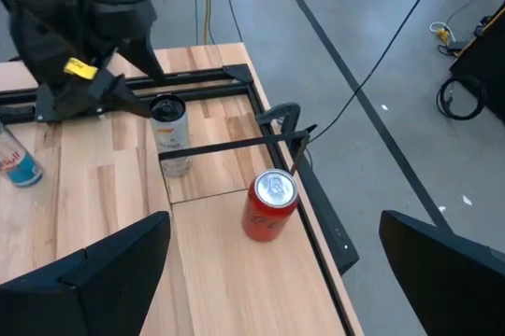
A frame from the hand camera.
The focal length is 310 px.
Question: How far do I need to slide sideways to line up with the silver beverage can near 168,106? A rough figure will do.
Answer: 131 mm to the left, roughly.

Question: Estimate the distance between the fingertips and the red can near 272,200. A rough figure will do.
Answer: I estimate 266 mm.

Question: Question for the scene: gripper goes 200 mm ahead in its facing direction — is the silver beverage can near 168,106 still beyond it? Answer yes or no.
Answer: Yes.

